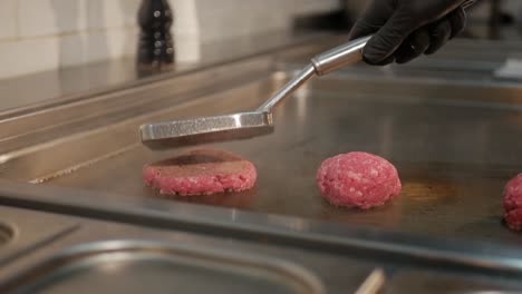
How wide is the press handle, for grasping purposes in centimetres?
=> 2.0 centimeters.
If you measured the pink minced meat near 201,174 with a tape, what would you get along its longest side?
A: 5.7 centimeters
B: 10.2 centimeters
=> B
